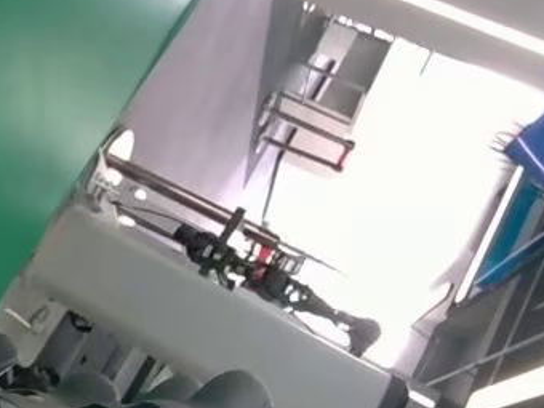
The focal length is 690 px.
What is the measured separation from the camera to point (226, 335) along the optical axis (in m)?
1.21

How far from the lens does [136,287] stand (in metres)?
1.23

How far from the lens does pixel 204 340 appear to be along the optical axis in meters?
1.21

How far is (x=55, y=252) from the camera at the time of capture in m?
1.25

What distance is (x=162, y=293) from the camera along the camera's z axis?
1228 mm

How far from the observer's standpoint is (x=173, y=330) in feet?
3.98
